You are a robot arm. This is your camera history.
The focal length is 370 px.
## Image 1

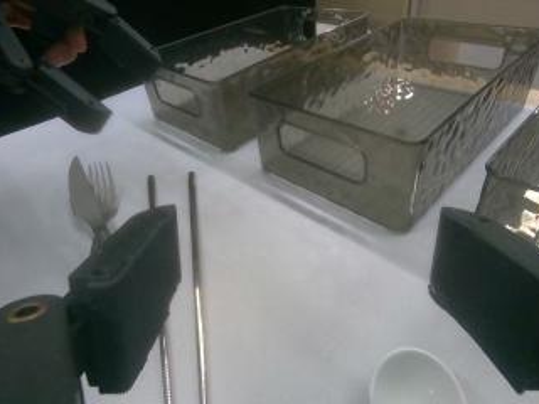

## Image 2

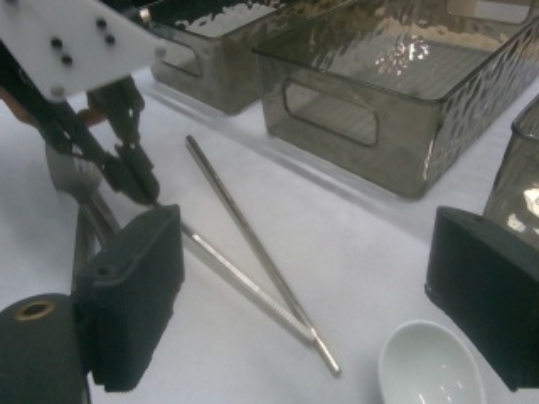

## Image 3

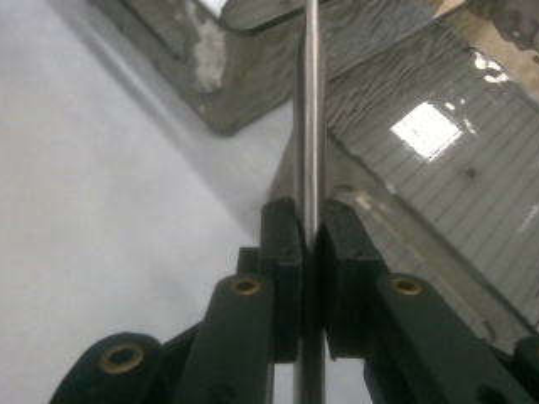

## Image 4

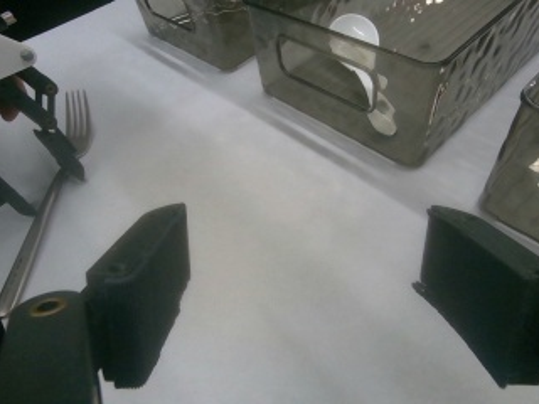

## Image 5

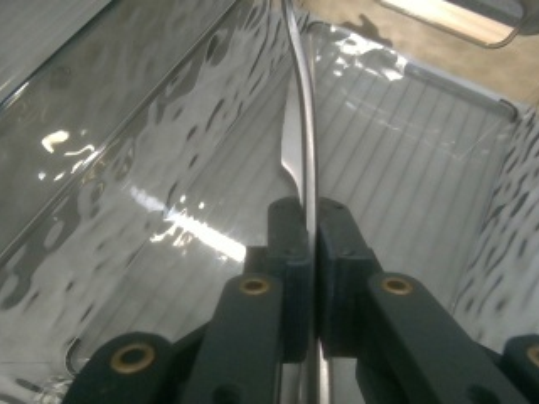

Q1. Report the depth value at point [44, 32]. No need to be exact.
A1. 24cm from the camera.

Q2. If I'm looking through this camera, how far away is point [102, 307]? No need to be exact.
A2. Roughly 17cm from the viewpoint.

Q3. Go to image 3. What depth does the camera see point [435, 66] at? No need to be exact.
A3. Its depth is about 28cm.

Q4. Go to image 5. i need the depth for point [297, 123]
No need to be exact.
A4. 22cm, roughly.

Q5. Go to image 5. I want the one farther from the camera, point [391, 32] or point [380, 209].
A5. Point [391, 32] is farther.

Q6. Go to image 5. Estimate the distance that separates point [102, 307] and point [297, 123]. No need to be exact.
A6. About 14cm apart.

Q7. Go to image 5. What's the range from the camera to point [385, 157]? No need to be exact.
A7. The camera is 21cm from point [385, 157].

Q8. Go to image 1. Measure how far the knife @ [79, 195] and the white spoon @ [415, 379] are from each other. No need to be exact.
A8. About 29cm.

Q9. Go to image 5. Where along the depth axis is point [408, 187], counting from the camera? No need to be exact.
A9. Around 21cm.

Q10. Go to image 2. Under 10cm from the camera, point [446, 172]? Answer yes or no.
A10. No.

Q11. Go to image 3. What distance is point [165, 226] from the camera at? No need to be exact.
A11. The depth is 19cm.

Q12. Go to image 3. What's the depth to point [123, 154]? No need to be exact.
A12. Depth: 20cm.

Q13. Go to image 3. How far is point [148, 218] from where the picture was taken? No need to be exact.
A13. Its depth is about 19cm.

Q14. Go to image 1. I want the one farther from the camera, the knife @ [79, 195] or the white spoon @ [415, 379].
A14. The knife lies farther out.

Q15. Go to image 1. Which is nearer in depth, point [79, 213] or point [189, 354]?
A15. Point [189, 354], by the look of it.

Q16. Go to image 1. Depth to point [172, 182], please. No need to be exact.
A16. 35cm from the camera.

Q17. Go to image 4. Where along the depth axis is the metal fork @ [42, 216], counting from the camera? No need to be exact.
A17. I'd estimate 26cm.

